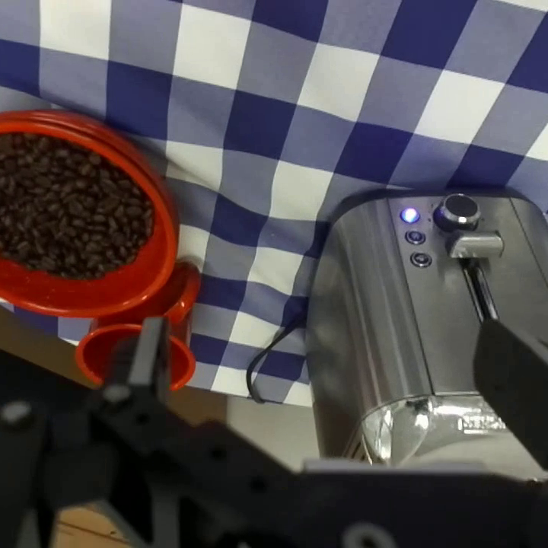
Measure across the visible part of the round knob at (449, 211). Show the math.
Actual span ≈ 2.7 cm
Endpoints: (433, 213), (478, 210)
Span in pixels = √((478 − 433)² + (213 − 210)²) = 45 px
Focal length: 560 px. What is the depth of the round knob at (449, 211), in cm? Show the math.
Distance = focal length × actual span ÷ span in pixels = 560 × 2.7 ÷ 45 = 33.6 cm
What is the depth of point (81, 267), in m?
0.41
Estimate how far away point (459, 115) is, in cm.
35.2
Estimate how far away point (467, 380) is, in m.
0.30
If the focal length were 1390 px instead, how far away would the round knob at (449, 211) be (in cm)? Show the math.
Distance = focal length × actual span ÷ span in pixels = 1390 × 2.7 ÷ 45 = 83.4 cm
